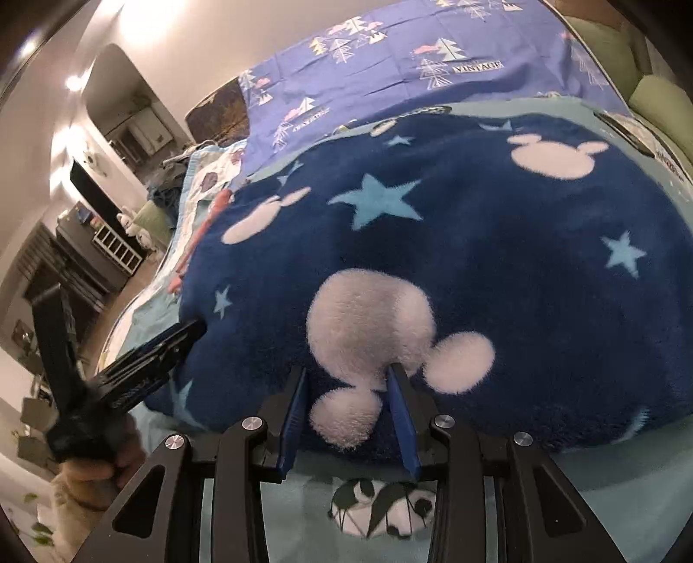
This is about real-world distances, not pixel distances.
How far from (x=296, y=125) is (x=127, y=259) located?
3.492m

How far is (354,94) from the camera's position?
0.694 m

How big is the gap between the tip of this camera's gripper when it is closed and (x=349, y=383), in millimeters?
14

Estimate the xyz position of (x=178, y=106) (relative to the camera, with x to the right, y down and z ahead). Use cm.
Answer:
(-102.5, -117.9, 104.4)

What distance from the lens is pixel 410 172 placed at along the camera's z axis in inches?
5.93

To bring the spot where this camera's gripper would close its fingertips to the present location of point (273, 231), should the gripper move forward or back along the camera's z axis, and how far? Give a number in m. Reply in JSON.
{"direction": "forward", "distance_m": 0.050}

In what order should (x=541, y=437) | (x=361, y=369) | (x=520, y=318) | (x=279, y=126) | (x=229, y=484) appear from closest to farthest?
(x=229, y=484) → (x=541, y=437) → (x=520, y=318) → (x=361, y=369) → (x=279, y=126)

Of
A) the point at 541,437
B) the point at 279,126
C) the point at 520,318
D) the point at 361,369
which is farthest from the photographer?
the point at 279,126

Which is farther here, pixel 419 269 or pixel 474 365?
pixel 419 269

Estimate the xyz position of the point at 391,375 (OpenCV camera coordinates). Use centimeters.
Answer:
(1.8, 3.1, 10.5)

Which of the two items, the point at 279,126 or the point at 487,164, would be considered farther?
the point at 279,126

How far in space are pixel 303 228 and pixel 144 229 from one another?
1351 mm

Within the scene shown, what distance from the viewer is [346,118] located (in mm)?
689

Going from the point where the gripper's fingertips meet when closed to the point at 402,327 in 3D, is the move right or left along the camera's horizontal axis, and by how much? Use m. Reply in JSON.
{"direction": "right", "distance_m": 0.023}

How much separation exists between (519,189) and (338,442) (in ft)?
0.501

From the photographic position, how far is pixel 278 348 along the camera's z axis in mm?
133

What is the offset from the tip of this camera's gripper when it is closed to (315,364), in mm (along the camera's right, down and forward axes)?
(-16, -6, -8)

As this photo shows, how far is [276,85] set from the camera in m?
0.869

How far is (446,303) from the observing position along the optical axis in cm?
11.0

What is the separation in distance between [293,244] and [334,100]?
0.877 m

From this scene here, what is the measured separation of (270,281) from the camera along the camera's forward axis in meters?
0.153

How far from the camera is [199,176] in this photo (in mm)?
992

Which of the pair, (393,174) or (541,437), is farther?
(393,174)

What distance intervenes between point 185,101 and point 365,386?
5.927 ft

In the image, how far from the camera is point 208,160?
1023 millimetres

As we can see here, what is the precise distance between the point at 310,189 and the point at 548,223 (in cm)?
16.3

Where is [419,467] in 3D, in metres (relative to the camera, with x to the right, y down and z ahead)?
(0.020, 0.047, 0.062)
